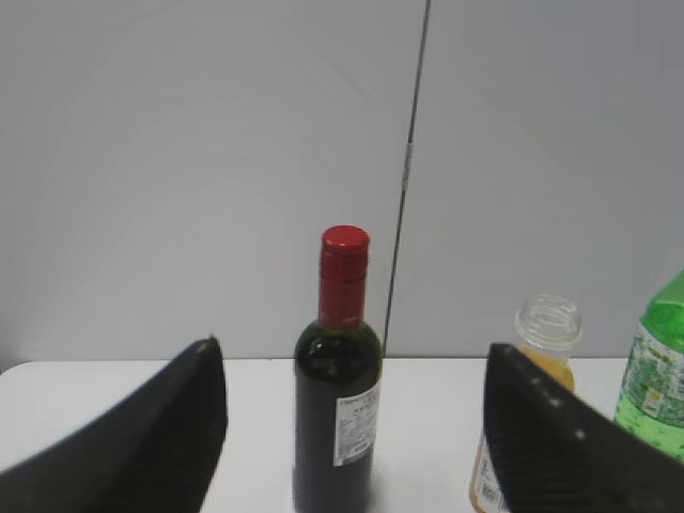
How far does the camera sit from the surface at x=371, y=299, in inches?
20.9 in
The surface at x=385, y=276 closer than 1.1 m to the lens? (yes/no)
yes
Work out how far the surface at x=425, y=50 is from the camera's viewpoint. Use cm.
41.4 cm
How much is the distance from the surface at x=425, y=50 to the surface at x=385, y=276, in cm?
21.3 cm
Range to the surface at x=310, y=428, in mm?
343 mm
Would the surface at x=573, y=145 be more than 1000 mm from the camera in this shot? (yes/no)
no
